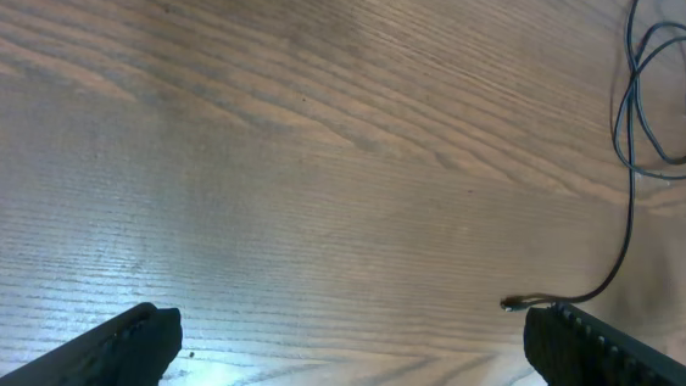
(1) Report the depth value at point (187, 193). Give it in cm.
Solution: Point (187, 193) sits about 27.5 cm away.
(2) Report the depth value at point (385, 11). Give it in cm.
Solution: Point (385, 11) sits about 32.3 cm away.
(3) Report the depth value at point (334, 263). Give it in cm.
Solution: Point (334, 263) sits about 32.6 cm away.
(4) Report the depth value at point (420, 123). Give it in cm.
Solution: Point (420, 123) sits about 34.7 cm away.
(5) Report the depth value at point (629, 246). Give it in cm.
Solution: Point (629, 246) sits about 48.8 cm away.
